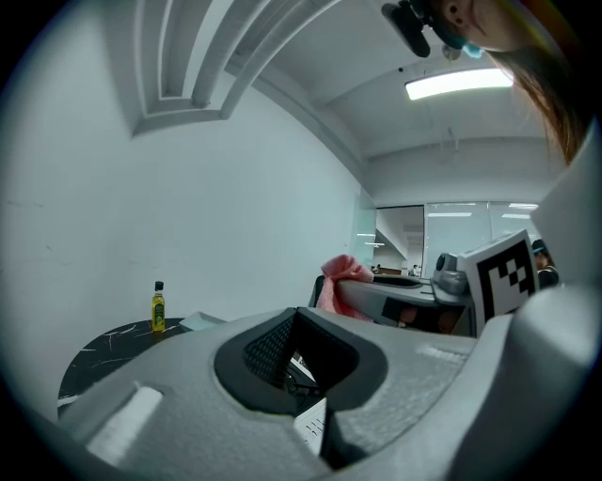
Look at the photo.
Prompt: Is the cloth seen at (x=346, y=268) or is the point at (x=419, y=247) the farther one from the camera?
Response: point at (x=419, y=247)

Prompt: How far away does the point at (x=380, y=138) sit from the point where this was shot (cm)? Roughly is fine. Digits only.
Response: 222

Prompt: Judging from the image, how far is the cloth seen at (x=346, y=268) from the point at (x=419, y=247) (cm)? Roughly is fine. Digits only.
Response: 520

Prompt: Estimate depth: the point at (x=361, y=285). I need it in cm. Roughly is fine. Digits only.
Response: 13

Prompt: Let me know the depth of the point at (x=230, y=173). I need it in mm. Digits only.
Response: 896

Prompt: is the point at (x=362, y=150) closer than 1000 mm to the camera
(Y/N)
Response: N

